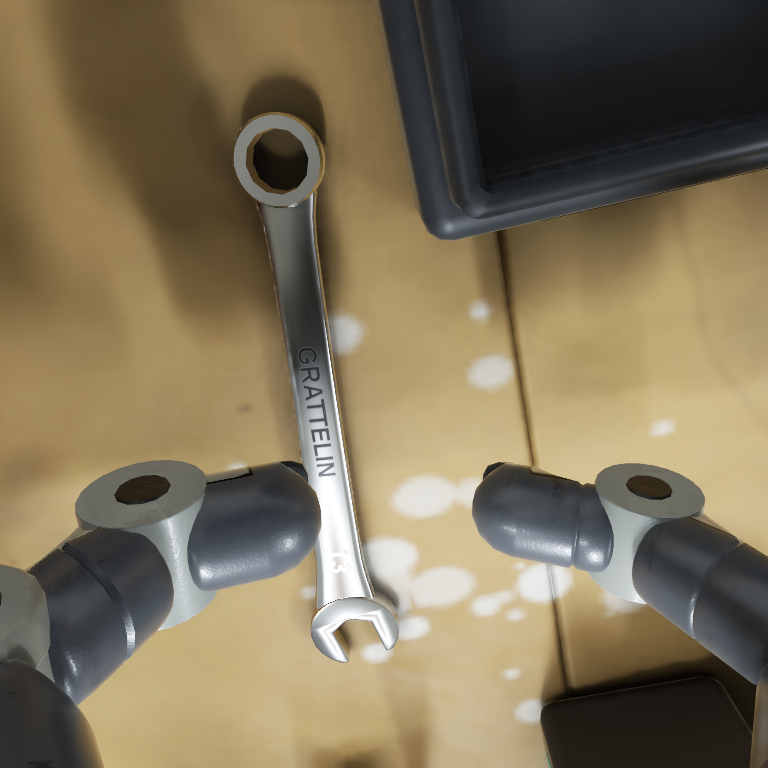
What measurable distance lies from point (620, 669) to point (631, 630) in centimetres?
1.8

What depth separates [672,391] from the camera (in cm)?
17.8

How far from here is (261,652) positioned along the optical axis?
0.706 ft

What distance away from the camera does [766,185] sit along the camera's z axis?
0.156 m

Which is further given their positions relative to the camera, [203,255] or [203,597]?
[203,255]

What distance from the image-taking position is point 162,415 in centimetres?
17.9

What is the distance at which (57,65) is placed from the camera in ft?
0.473

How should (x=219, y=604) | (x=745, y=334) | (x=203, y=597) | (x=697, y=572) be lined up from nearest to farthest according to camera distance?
(x=697, y=572), (x=203, y=597), (x=745, y=334), (x=219, y=604)

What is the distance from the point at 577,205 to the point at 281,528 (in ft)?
0.295

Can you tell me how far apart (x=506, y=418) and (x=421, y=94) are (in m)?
0.096

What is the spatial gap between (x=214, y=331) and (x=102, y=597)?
0.273 feet

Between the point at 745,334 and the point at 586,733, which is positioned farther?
the point at 586,733

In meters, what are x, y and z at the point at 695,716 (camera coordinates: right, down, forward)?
(0.104, 0.111, 0.204)

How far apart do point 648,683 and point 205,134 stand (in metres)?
0.232

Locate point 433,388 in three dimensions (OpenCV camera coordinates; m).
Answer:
(0.014, 0.001, 0.177)

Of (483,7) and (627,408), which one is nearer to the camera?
(483,7)

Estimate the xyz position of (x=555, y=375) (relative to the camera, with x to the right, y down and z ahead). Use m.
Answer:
(0.049, -0.002, 0.176)

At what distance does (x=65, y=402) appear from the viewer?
0.178 m

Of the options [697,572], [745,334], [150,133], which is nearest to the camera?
[697,572]

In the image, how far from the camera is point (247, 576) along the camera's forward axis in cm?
12.7

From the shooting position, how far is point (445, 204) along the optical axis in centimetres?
12.3

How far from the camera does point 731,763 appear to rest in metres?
0.189

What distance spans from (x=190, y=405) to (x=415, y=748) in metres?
0.160
